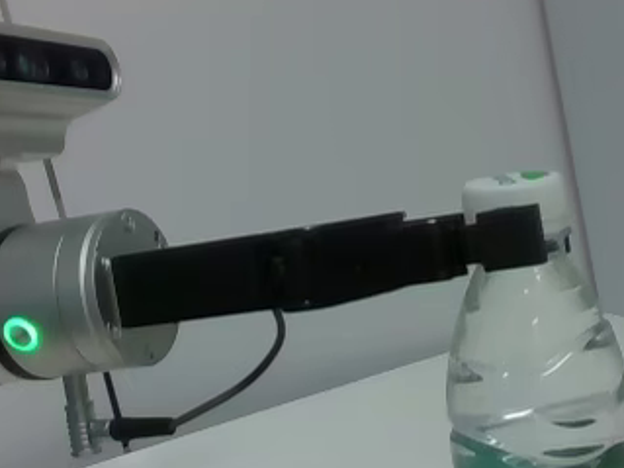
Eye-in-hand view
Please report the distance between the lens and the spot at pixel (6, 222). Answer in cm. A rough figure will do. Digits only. 42
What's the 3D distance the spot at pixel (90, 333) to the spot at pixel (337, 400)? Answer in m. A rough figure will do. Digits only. 0.42
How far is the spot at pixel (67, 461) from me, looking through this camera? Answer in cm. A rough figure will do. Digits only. 79
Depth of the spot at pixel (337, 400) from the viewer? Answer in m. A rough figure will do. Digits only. 0.79
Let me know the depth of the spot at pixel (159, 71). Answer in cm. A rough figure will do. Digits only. 80
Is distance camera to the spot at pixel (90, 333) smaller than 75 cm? Yep
